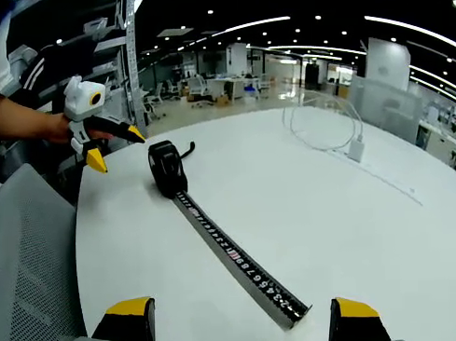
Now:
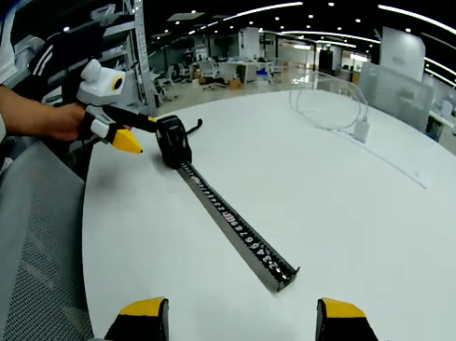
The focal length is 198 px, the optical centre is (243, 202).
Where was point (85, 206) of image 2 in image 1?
[77, 237]
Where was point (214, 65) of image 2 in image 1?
[203, 82]
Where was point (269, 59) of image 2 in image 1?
[256, 75]
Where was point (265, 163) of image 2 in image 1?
[264, 191]
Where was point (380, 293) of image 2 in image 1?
[386, 317]
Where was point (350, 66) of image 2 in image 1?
[335, 79]
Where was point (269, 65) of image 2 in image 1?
[256, 81]
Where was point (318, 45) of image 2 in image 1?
[304, 59]
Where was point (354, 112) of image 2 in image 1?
[349, 130]
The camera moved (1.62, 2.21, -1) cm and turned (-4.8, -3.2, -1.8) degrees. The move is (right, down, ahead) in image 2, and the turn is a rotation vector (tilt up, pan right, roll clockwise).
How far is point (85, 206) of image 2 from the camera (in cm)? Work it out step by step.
In image 1: (77, 237)
Lens distortion: too large to triangulate
Depth ≈ 27.0 cm
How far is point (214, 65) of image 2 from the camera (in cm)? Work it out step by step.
In image 1: (203, 82)
Lens distortion: too large to triangulate
Depth ≈ 402.9 cm
